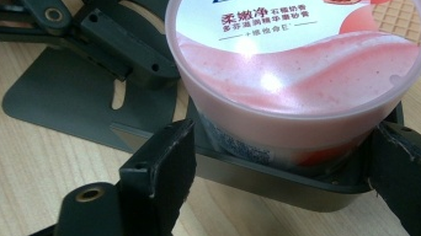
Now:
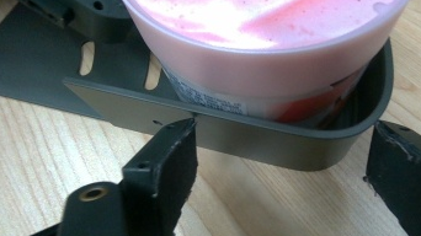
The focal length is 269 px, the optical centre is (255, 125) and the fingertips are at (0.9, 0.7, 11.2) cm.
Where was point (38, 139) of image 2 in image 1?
[74, 169]
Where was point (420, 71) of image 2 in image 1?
out of view
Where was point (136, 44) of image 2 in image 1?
[169, 89]
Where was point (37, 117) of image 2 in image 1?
[73, 148]
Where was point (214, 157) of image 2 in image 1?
[236, 195]
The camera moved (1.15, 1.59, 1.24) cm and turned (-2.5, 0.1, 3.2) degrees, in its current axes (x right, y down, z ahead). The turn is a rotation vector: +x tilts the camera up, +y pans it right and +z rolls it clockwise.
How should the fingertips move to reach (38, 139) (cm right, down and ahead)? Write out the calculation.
Match in image 1: (74, 169)
Lens distortion: small
Without the rotation = (74, 169) rotated by (2.5, -0.1, -3.2) degrees = (77, 167)
Parallax in x = 77 − 38 = 39 px
Pixels from centre = 77 − 255 = -178 px
Depth = (focal length × move right − pixels from centre × move ahead) / parallax = (269 × 1.15 − (-178) × 1.24) / 39 = (309.35 − (-220.72)) / 39 = 530.07 / 39 = 13.6 cm
Right of the camera = (x − centre x) × depth / focal length = (38 − 255) × 13.6 / 269 = -11.0 cm
Down from the camera = (y − centre y) × depth / focal length = (139 − 125) × 13.6 / 269 = 0.7 cm
Offset = (right, down, depth) − fingertips = (-11.0, 0.7, 13.6) − (0.9, 0.7, 11.2) = (-11.9, 0.0, 2.4) cm
Between the fingers? no
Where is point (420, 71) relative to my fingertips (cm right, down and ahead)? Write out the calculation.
Match in image 1: out of view, so can't triangulate
Depth by eye ≈ 14.7 cm
Right of the camera = (x − centre x) × depth / focal length = (420 − 255) × 14.7 / 269 = 9.0 cm
Down from the camera = (y − centre y) × depth / focal length = (71 − 125) × 14.7 / 269 = -3.0 cm
Offset = (right, down, depth) − fingertips = (9.0, -3.0, 14.7) − (0.9, 0.7, 11.2) = (8.1, -3.7, 3.5) cm
Between the fingers? no
